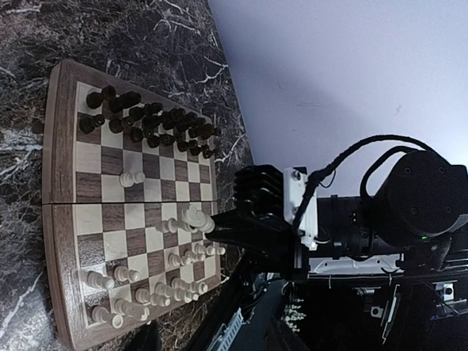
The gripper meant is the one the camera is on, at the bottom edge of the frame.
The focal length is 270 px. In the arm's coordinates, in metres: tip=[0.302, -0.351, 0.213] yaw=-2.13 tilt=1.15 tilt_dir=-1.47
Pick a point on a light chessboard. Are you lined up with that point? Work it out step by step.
Light chessboard: pixel (100, 222)
Where the gripper would land, going straight down: (17, 276)
Error right in the image ≈ 0.078 m
Error up in the image ≈ 0.053 m
Image right, in the arm's axes = (cos(yaw), sin(yaw)) = (cos(-2.13), sin(-2.13)) = (-0.531, -0.848)
Image up, in the arm's axes = (-sin(yaw), cos(yaw)) = (0.848, -0.531)
Move = error right · image right + error up · image up = 0.078 · (-0.531, -0.848) + 0.053 · (0.848, -0.531) = (0.004, -0.094) m
Target = tip + move = (0.302, -0.351) + (0.004, -0.094) = (0.306, -0.445) m
Length of the move = √(0.004² + (-0.094)²) = 0.094 m
Lined up (within 0.02 m)? 0.094 ≥ 0.02, so no
